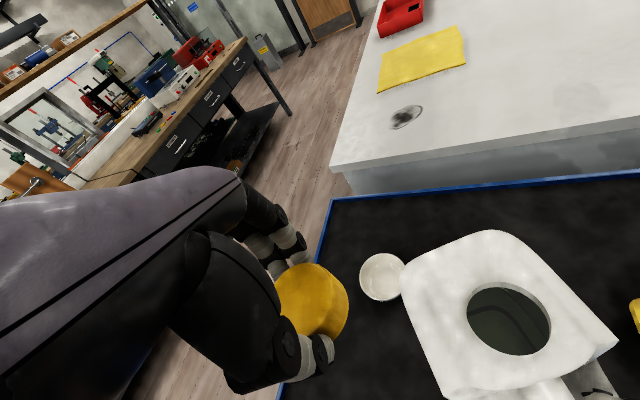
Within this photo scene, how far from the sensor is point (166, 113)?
200.8 centimetres

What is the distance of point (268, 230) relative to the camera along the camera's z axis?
0.523ft

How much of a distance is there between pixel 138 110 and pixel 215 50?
2.898 ft

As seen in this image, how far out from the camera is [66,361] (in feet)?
0.13

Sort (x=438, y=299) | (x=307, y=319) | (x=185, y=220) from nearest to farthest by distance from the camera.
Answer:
(x=185, y=220), (x=307, y=319), (x=438, y=299)

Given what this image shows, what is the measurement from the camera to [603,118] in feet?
1.41

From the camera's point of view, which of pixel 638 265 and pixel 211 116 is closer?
pixel 638 265

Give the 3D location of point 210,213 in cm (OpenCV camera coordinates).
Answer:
(-3.6, 0.4, 8.5)

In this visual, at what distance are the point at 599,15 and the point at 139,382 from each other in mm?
2681

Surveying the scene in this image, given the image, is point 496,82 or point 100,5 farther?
point 100,5

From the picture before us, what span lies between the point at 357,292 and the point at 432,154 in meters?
0.34

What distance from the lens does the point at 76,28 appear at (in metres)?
4.07

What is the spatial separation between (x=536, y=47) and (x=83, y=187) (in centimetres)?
249.0

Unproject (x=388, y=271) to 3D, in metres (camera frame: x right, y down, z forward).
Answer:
(0.123, 0.129, 0.467)

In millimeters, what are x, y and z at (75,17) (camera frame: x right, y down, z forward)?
(-3831, -2860, 4068)

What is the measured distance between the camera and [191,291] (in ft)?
0.23

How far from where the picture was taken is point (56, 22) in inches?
152.37

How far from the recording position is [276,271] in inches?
6.97

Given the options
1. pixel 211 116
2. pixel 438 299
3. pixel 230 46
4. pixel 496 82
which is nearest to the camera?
pixel 438 299

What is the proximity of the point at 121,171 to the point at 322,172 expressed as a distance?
136.4 centimetres

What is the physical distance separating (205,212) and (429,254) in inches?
8.54

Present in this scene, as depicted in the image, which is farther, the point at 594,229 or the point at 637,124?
the point at 637,124

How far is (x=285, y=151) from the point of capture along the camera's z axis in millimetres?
2626
